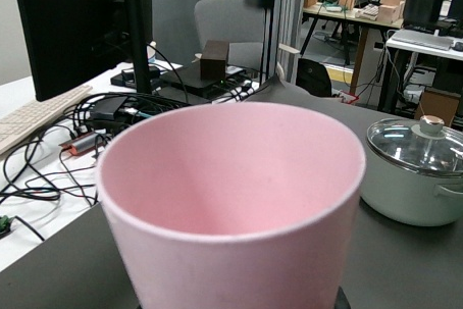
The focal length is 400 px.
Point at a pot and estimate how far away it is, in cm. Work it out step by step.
Location: (424, 165)
Edge pixels: (417, 224), (430, 116)
Apparent span = sqrt((430 - 417)^2 + (224 - 116)^2) = 109 px
Actual span: about 21.5 cm
Distance = focal length * actual span / apparent span = 400 * 21.5 / 109 = 78.9 cm
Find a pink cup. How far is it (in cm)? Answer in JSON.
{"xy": [229, 199], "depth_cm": 15.1}
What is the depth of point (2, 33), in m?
2.15
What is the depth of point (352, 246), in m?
0.73
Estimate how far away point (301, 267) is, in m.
0.09
